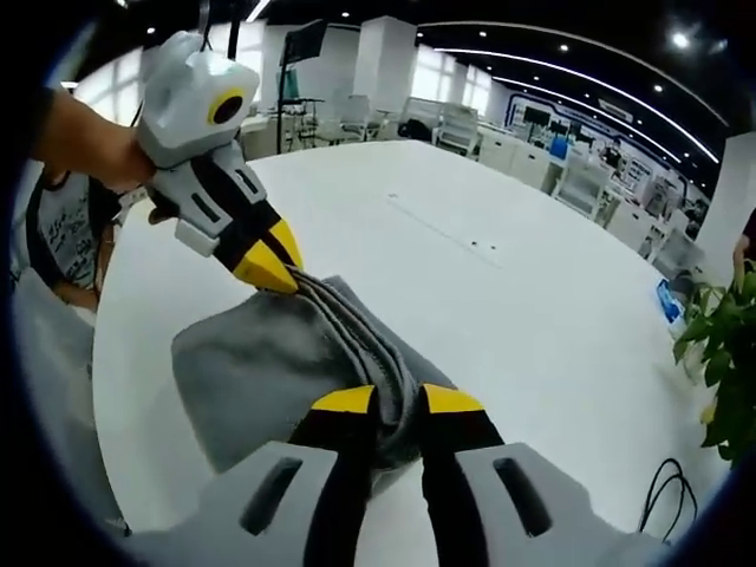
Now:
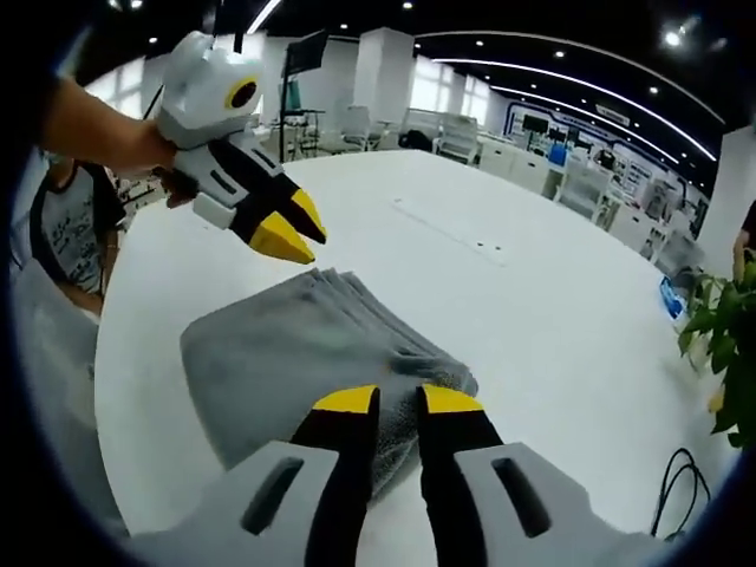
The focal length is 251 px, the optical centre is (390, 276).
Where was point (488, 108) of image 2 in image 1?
[489, 98]
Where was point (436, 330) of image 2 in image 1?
[424, 337]
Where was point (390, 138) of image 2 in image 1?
[389, 128]
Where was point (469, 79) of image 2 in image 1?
[471, 69]
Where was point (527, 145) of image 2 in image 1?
[528, 137]
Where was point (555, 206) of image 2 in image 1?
[554, 201]
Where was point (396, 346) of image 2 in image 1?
moved
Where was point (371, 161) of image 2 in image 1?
[368, 153]
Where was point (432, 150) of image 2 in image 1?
[432, 140]
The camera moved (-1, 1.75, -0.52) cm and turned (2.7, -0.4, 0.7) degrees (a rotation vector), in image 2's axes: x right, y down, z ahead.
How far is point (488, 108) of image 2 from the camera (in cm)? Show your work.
Same point in image 1: (489, 98)
Lens distortion: too large to triangulate
Depth by eye: about 515.4 cm
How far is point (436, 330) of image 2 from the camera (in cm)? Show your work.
Same point in image 1: (424, 337)
Lens distortion: small
Corrected for the turn = (424, 337) rotated by (-2.7, 0.4, -0.7) degrees = (427, 349)
Shift in y = 349 - 330 = 19 px
Pixels from centre = 349 - 276 = 73 px
Depth = (focal length * move down - pixels from centre * move ahead) / shift = (251 * 1.75 - 73 * (-0.52)) / 19 = (439.25 - (-37.96)) / 19 = 477.21 / 19 = 25.1 cm
